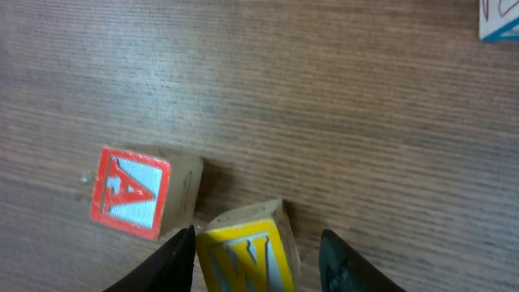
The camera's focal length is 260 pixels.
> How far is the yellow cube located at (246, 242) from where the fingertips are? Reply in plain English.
Right now, the yellow cube located at (246, 242) is 1.0 cm from the gripper tips.
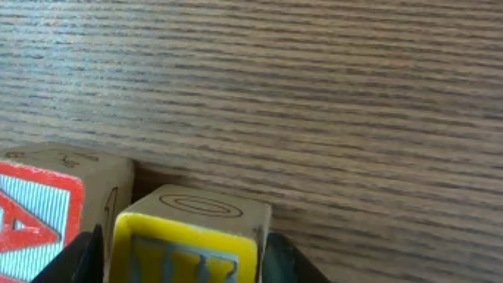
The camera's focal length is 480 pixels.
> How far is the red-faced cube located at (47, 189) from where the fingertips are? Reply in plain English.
Right now, the red-faced cube located at (47, 189) is 3.2 cm from the gripper tips.
